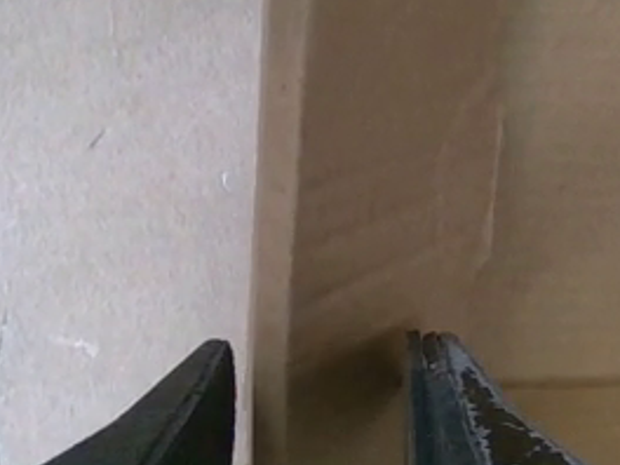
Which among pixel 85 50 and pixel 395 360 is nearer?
pixel 395 360

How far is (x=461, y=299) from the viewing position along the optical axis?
16.4 centimetres

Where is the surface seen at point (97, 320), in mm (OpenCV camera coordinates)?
(-44, 18, 217)

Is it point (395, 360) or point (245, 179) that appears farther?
point (245, 179)

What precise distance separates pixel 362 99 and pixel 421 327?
4.1 cm

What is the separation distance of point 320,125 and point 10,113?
0.385ft

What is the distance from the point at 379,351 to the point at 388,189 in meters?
0.025

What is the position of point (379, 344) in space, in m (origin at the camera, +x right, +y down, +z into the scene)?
(0.011, 0.016, 0.150)

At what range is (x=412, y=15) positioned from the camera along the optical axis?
0.438ft

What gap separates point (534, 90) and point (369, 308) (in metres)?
0.060

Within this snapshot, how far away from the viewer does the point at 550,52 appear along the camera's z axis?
178mm

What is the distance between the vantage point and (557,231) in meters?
0.191

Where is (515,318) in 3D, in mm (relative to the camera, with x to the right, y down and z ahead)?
(40, 16, 195)

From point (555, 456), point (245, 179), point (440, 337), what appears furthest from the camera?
point (245, 179)

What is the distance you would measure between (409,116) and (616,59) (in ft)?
0.196

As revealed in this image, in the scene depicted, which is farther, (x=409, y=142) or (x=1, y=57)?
(x=1, y=57)

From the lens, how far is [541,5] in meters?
0.174

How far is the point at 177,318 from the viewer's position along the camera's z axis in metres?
0.217

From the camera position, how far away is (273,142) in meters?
0.131

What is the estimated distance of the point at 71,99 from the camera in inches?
8.85

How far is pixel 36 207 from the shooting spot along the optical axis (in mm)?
221

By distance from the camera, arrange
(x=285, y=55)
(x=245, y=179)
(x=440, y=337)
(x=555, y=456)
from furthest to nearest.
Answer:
(x=245, y=179) > (x=440, y=337) > (x=285, y=55) > (x=555, y=456)

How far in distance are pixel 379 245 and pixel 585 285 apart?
0.069 meters
